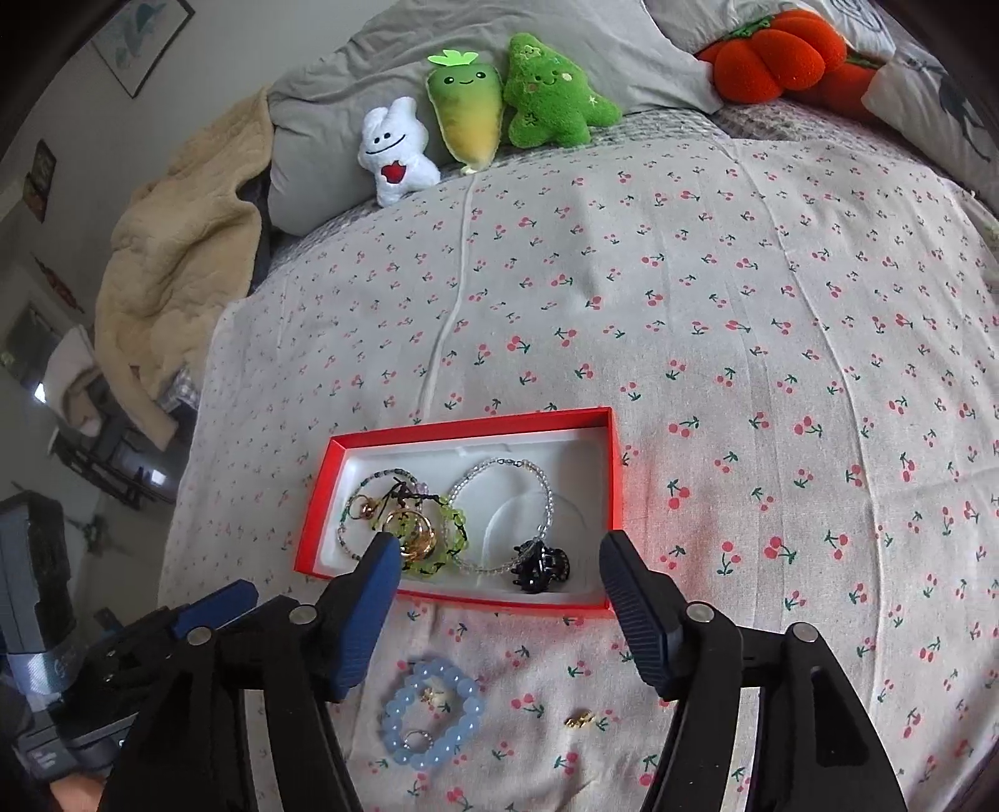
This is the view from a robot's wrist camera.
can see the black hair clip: 1
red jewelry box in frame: 1
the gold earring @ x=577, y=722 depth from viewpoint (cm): 15.2
